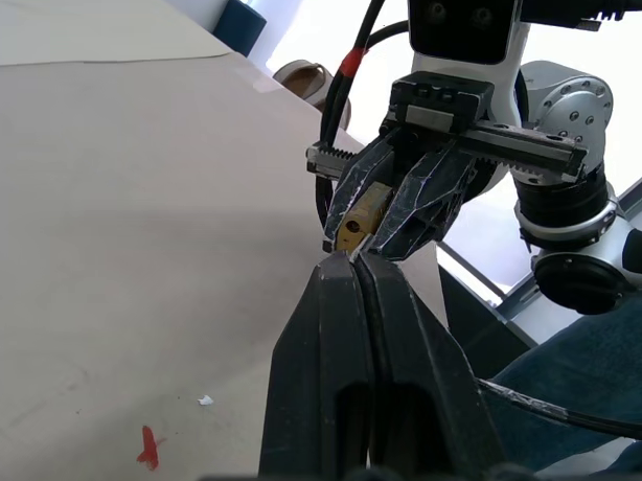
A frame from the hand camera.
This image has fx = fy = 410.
Along the viewing direction, how far away is the surface at (197, 306) in cm?
20.7 centimeters.
How much is the distance from the surface at (88, 75) to the surface at (71, 183) in cm?
14.8 centimeters.
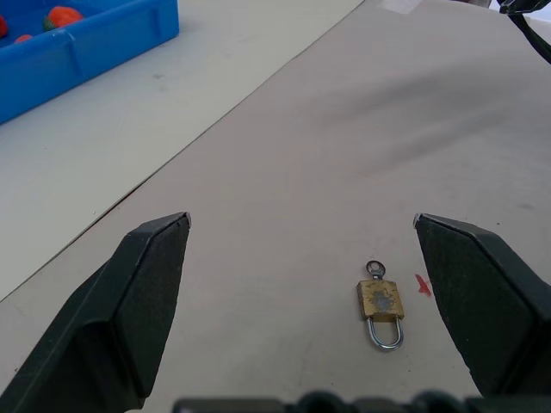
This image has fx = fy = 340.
Along the viewing direction, how far away is the surface at (195, 127) in cm?
31.4 centimeters.
How much is the distance from the surface at (91, 34) to the surface at (195, 127) in cm?
15.5 centimeters.
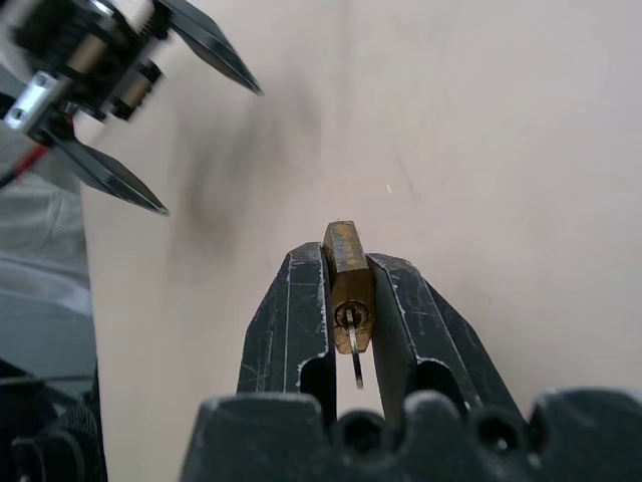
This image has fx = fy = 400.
Along the viewing direction, how far away is the surface at (449, 16) in cm?
19.4 centimeters.
How much is the distance from the surface at (282, 312) to the surface at (449, 16) in cm?
19.0 centimeters.
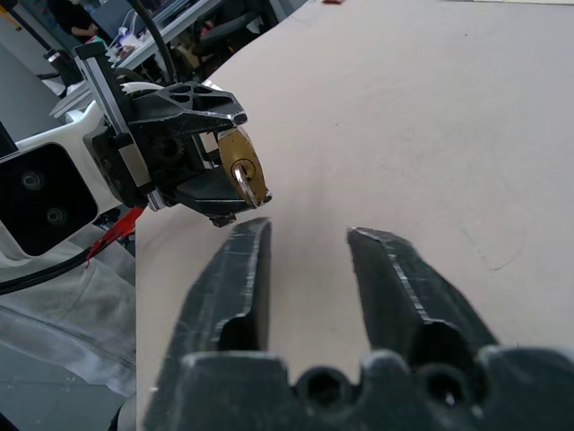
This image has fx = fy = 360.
Along the viewing direction, how far away is the surface at (405, 297) in cm?
6.7 centimeters.
How much is the distance from the surface at (405, 297) to the surface at (444, 238) in cm?
12.9 centimeters.
